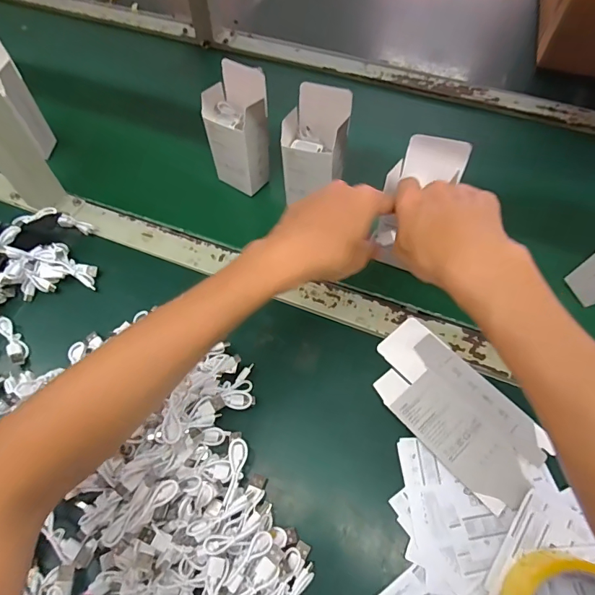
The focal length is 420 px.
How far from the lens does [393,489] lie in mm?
392

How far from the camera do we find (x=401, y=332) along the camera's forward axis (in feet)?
1.529

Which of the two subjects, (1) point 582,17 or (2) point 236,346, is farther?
(1) point 582,17

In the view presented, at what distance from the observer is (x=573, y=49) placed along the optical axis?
63.4 cm

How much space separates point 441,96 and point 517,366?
557 millimetres

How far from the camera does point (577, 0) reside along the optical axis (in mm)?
601

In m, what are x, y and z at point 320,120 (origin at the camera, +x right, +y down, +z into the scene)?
(0.027, -0.203, 0.481)

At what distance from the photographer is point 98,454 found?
0.914 feet

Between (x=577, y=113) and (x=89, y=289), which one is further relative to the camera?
(x=577, y=113)

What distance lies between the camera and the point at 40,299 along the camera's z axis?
0.490m

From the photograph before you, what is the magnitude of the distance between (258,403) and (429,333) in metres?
0.200

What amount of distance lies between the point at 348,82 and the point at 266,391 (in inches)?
21.86

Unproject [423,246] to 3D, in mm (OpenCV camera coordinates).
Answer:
(102, -41, 341)

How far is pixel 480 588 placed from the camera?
347 mm

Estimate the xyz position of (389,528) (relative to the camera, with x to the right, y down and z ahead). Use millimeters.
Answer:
(82, 207, 376)

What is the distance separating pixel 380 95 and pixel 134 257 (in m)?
0.491

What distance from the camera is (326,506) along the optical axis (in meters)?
0.388

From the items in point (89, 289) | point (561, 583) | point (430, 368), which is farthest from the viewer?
point (89, 289)

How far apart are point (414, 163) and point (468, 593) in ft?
1.290

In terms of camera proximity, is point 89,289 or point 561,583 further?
point 89,289

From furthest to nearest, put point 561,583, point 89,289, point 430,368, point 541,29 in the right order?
1. point 541,29
2. point 89,289
3. point 430,368
4. point 561,583

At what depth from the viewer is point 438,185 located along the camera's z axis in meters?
0.371

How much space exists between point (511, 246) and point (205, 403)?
30.0 cm
